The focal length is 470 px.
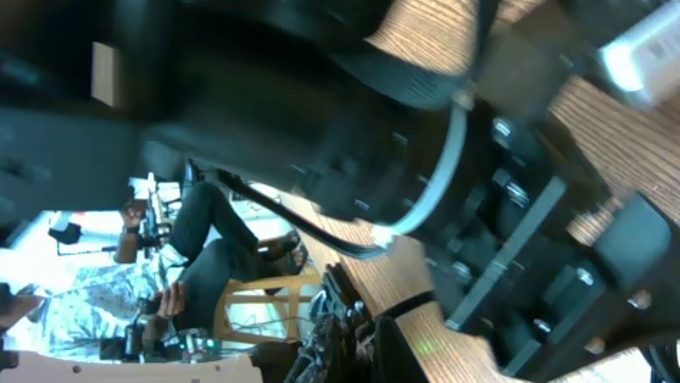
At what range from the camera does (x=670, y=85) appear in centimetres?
13.8

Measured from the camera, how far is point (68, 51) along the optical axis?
107mm

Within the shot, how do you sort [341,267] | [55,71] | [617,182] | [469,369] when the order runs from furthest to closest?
[341,267]
[469,369]
[617,182]
[55,71]

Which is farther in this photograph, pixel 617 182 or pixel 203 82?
pixel 617 182

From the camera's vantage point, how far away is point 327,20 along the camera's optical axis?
11.3cm

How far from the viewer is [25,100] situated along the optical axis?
0.328 feet

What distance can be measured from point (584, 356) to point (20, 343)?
0.324m

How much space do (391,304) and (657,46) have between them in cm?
40.9

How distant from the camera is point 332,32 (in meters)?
0.117

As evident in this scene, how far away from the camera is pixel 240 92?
0.127m

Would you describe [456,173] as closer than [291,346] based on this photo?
Yes

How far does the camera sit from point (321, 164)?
0.465ft

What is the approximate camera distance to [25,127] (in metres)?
0.103

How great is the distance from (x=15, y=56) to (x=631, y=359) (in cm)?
31.8

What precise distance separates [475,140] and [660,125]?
6.59 inches

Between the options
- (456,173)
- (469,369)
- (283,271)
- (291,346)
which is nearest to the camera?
(456,173)

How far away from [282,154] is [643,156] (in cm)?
22.4

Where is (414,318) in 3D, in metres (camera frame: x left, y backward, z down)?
(-0.075, -0.469, 0.127)

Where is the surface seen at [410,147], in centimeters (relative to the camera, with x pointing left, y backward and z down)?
(-2.2, -14.3, -1.4)

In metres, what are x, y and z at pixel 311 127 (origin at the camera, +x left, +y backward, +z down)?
(0.008, -0.135, -0.019)

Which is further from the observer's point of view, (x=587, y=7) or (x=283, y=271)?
(x=283, y=271)

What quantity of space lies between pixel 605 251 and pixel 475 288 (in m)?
0.042

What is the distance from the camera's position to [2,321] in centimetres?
30.2
